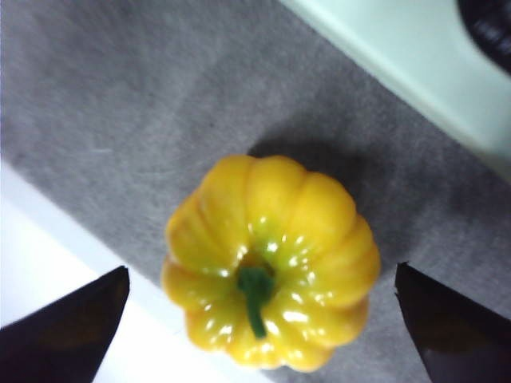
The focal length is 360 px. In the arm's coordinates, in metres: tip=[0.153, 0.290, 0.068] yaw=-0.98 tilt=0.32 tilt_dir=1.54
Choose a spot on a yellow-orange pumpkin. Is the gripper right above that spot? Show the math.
Yellow-orange pumpkin: pixel (272, 264)
Spot straight below the gripper: (264, 276)
Error right in the picture ≈ 0.003 m
Error up in the picture ≈ 0.006 m
Picture right, in the arm's axes = (cos(yaw), sin(yaw)) = (cos(-0.98), sin(-0.98)) = (0.557, -0.830)
Picture up, in the arm's axes = (-sin(yaw), cos(yaw)) = (0.830, 0.557)
Move = error right · picture right + error up · picture up = 0.003 · (0.557, -0.830) + 0.006 · (0.830, 0.557) = (0.007, 0.001) m
New position = tip + move = (0.153, 0.290) + (0.007, 0.001) = (0.160, 0.291) m
Distance to move = √(0.007² + 0.001²) = 0.007 m
Lined up (within 0.02 m)? 0.007 < 0.02, so yes
